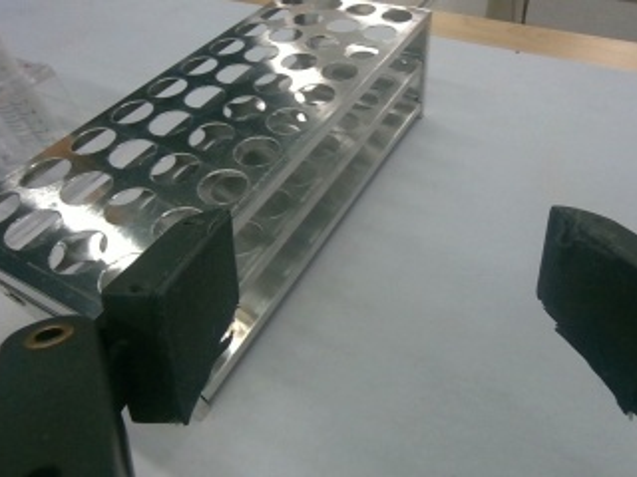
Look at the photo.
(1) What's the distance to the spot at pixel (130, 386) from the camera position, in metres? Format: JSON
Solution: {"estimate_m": 0.075}
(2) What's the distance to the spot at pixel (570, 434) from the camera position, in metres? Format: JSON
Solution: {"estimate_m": 0.161}
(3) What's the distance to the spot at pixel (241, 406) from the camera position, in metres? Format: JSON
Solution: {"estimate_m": 0.186}
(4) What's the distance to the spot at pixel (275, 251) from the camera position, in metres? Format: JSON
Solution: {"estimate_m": 0.191}
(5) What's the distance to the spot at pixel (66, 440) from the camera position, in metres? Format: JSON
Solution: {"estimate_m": 0.051}
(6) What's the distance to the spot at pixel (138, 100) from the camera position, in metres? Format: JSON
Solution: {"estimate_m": 0.215}
